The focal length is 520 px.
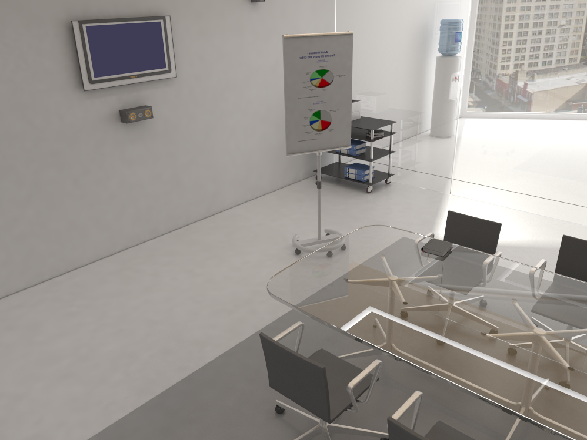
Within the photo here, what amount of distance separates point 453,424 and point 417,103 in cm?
443

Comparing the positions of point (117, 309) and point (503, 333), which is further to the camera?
point (117, 309)

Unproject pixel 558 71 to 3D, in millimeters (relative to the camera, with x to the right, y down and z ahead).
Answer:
(2747, -1537, 5413)

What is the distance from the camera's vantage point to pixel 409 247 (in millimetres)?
3723

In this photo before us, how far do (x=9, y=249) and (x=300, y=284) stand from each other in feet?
9.28

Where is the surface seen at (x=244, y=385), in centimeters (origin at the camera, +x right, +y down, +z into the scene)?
(-32, 111, 349)

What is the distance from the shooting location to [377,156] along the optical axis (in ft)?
22.1

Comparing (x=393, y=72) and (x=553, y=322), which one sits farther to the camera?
(x=393, y=72)

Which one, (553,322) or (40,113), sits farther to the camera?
(40,113)

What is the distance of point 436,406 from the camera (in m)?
3.27

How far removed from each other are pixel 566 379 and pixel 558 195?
3.90 m

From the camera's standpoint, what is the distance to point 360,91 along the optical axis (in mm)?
7115

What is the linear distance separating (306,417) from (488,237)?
6.36ft

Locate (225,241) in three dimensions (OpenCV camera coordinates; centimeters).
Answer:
(-72, 23, 556)

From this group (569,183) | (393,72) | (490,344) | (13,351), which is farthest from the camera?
(393,72)

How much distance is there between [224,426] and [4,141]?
2965 millimetres

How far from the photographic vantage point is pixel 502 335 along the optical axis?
9.00 ft

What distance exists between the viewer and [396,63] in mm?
6622

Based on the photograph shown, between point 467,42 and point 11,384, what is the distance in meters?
5.55

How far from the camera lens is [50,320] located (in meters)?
4.26

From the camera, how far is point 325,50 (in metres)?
4.60

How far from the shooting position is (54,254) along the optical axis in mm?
4872

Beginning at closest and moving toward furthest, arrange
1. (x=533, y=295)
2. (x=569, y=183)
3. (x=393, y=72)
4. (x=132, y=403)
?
(x=533, y=295), (x=132, y=403), (x=569, y=183), (x=393, y=72)
